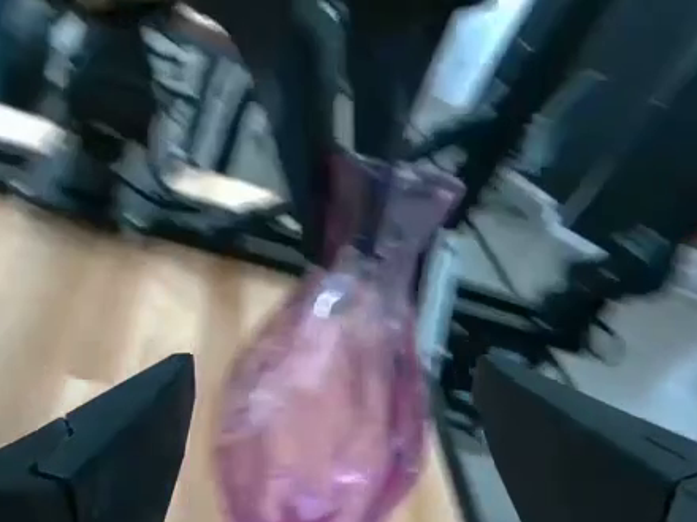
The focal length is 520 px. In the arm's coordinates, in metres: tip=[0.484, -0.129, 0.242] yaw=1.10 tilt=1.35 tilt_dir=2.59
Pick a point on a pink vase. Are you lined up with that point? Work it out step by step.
Pink vase: at (325, 405)
Spot straight below the gripper: (297, 457)
Error right in the image: about 0.004 m
Error up in the image: about 0.010 m
Image right, in the arm's axes = (cos(yaw), sin(yaw)) = (cos(1.10), sin(1.10)) = (0.454, 0.891)
Image up, in the arm's axes = (-sin(yaw), cos(yaw)) = (-0.891, 0.454)
Move = error right * image right + error up * image up = 0.004 * (0.454, 0.891) + 0.010 * (-0.891, 0.454) = (-0.007, 0.008) m
Goal = tip + move = (0.484, -0.129) + (-0.007, 0.008) = (0.477, -0.121) m
Length of the move = sqrt((-0.007)^2 + 0.008^2) = 0.011 m
Lined up (within 0.02 m)? 0.011 < 0.02, so yes
